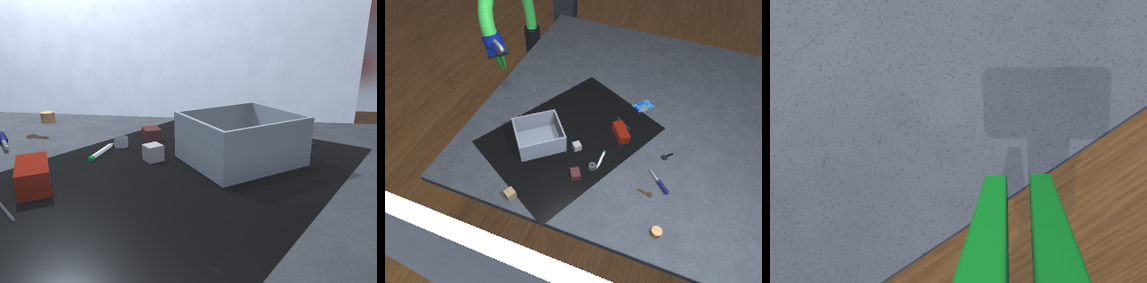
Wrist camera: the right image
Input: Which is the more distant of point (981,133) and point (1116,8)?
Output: I'd go with point (981,133).
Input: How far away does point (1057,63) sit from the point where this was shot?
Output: 229mm, roughly.
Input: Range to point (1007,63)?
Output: The camera is 233mm from point (1007,63).
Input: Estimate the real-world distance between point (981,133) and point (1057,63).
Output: Roughly 42mm in a straight line.
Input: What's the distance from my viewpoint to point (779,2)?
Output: Approximately 240mm.
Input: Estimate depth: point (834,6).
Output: Around 236mm.
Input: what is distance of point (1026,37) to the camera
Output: About 227mm from the camera.
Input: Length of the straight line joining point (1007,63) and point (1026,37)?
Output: Best guess: 13mm.
